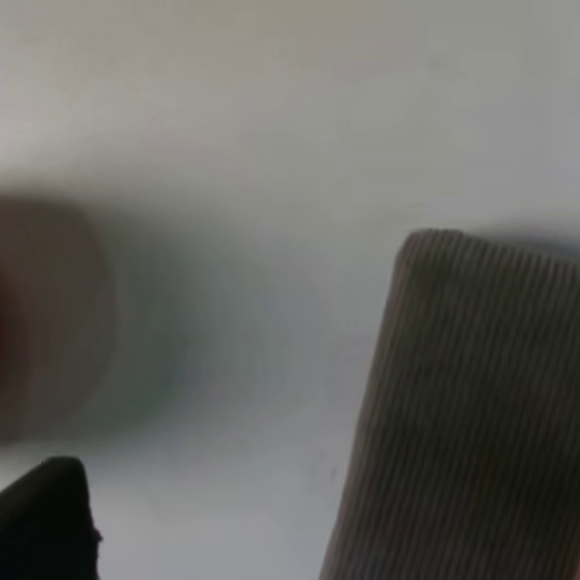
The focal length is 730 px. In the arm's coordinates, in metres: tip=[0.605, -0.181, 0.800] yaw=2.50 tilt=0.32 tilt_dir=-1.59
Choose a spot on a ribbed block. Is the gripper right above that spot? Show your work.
Ribbed block: pixel (508, 399)
Going straight down, the gripper lands at: (407, 363)
Error right in the image ≈ 0.024 m
Error up in the image ≈ 0.001 m
Image right, in the arm's axes = (cos(yaw), sin(yaw)) = (cos(2.50), sin(2.50)) = (-0.801, 0.598)
Image up, in the arm's axes = (-sin(yaw), cos(yaw)) = (-0.598, -0.801)
Move = error right × image right + error up × image up = 0.024 × (-0.801, 0.598) + 0.001 × (-0.598, -0.801) = (-0.020, 0.014) m
Goal = tip + move = (0.605, -0.181) + (-0.020, 0.014) = (0.585, -0.167) m
Length of the move = √((-0.020)² + 0.014²) = 0.024 m
Lined up (within 0.02 m)? 0.024 ≥ 0.02, so no
